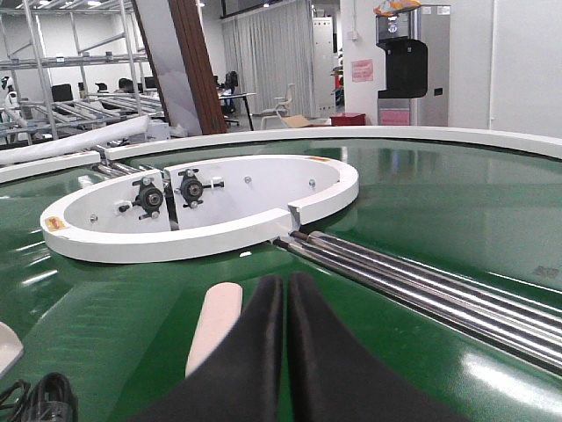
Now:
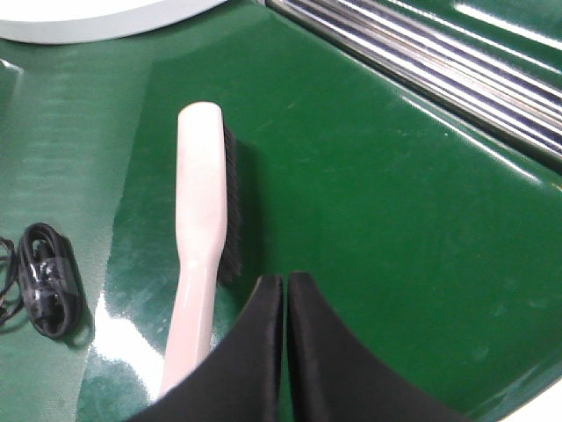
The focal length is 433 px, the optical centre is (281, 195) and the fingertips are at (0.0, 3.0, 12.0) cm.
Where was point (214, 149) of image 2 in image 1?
[231, 311]
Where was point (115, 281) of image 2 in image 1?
out of view
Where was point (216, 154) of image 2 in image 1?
[232, 314]
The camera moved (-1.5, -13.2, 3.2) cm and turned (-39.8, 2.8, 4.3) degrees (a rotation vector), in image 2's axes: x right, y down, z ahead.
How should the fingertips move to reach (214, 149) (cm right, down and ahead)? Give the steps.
Match in image 1: (231, 311)
Lens distortion: small
With the camera's turn undone = (231, 311) rotated by (39.8, -2.8, -4.3) degrees = (202, 0)
Disparity in y = 0 - 149 = -149 px
Pixels from centre = 0 - 195 = -195 px
Depth = (focal length * move down - pixels from centre * move ahead) / disparity = (433 * (-13.2) - (-195) * 3.2) / (-149) = (-5715.6 - (-624)) / (-149) = -5091.6 / (-149) = 34.2 cm
Right of the camera = (x - centre x) * depth / focal length = (214 - 281) * 34.2 / 433 = -5.3 cm
Down from the camera = (y - centre y) * depth / focal length = (149 - 195) * 34.2 / 433 = -3.6 cm
Offset = (right, down, depth) - fingertips = (-5.3, -3.6, 34.2) - (0.0, 3.0, 12.0) = (-5.3, -6.6, 22.2) cm
Would closing now pinch that exact spot? no
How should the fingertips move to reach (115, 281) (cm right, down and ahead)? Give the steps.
Match in image 1: out of view, so can't triangulate
Depth: about 35.0 cm
Right of the camera = (x - centre x) * depth / focal length = (115 - 281) * 35.0 / 433 = -13.4 cm
Down from the camera = (y - centre y) * depth / focal length = (281 - 195) * 35.0 / 433 = 7.0 cm
Offset = (right, down, depth) - fingertips = (-13.4, 7.0, 35.0) - (0.0, 3.0, 12.0) = (-13.4, 4.0, 23.0) cm
Would closing now pinch that exact spot? no
